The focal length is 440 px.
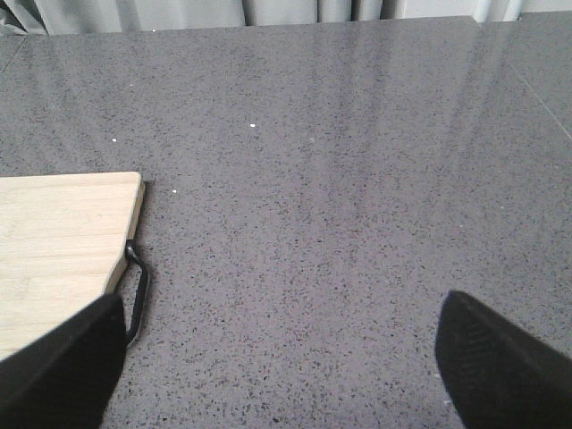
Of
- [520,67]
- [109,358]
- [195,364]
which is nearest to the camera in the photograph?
[109,358]

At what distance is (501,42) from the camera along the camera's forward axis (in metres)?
0.623

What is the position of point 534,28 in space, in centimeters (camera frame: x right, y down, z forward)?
(36.3, -26.1, 65.1)

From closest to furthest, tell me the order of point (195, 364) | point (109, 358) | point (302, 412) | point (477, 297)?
1. point (109, 358)
2. point (302, 412)
3. point (195, 364)
4. point (477, 297)

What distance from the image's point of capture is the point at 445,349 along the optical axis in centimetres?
10.2

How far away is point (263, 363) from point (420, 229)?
7.21 inches

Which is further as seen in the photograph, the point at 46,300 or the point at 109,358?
the point at 46,300

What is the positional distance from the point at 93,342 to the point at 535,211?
1.366 ft

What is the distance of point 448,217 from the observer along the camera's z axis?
1.321 feet

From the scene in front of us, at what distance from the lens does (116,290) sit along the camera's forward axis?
1.162ft

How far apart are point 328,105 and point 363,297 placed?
26.3 centimetres

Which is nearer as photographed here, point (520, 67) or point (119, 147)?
point (119, 147)

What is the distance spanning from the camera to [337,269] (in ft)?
1.200

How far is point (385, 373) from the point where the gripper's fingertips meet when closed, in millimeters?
218

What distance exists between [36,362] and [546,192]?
45.3 centimetres

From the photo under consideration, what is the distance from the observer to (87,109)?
0.524 m

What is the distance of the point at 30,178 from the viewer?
0.419m

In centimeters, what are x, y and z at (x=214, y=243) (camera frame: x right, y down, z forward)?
(-6.6, 3.4, 38.5)

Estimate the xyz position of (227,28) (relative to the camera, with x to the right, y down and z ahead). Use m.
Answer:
(-0.093, -0.267, 0.664)

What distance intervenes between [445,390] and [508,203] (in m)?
0.359

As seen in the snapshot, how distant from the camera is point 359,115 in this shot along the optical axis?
512 mm

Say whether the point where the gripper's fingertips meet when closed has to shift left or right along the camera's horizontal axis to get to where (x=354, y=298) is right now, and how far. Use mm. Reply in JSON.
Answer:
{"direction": "right", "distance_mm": 51}

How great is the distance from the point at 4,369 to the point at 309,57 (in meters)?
0.578

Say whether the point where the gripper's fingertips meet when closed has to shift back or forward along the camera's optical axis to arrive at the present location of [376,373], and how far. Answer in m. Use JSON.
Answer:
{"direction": "forward", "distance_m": 0.189}

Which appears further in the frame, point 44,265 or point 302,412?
point 44,265

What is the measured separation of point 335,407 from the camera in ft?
0.958

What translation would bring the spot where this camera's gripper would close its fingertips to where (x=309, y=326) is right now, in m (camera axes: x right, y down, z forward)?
(0.015, 0.060, 0.214)
